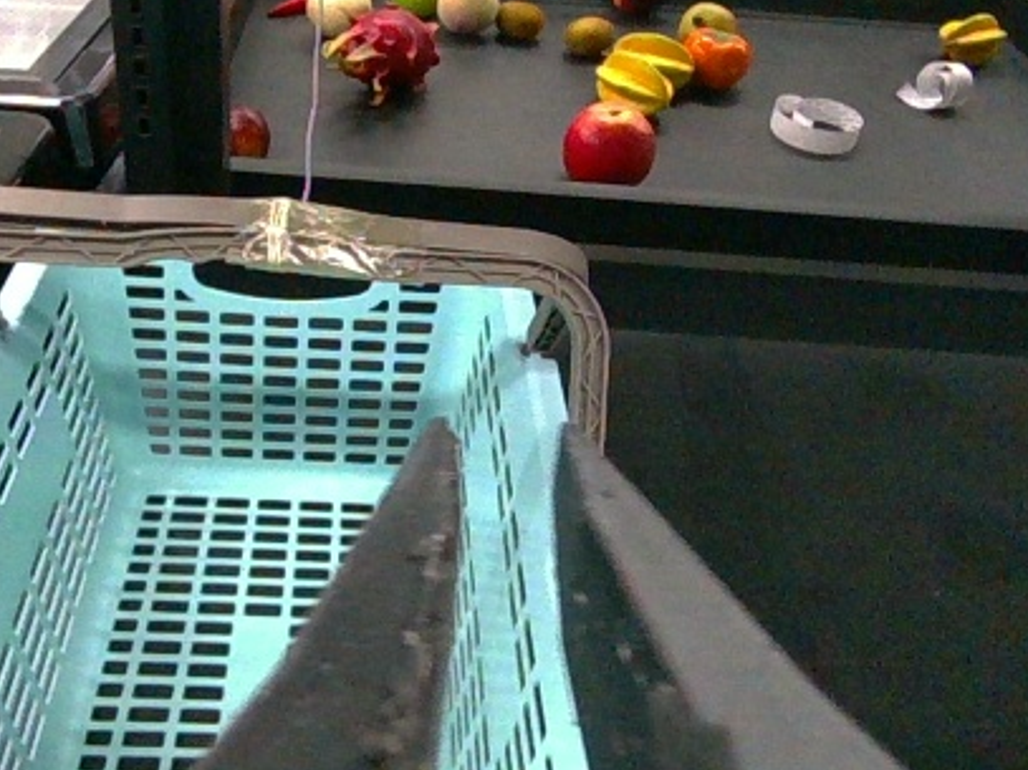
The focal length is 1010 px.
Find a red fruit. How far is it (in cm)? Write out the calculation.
Position in the image: (609, 145)
Edges: (564, 142), (655, 142)
Size in the image = 655 - 564 = 91 px
Physical size: about 9.4 cm
Distance = focal length * physical size / size in the image = 1010 * 9.4 / 91 = 104.3 cm
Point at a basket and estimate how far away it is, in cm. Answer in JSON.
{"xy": [150, 460], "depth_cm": 67.2}
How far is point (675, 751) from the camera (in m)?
0.07
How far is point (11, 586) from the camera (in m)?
0.47
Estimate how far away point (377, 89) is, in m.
1.21
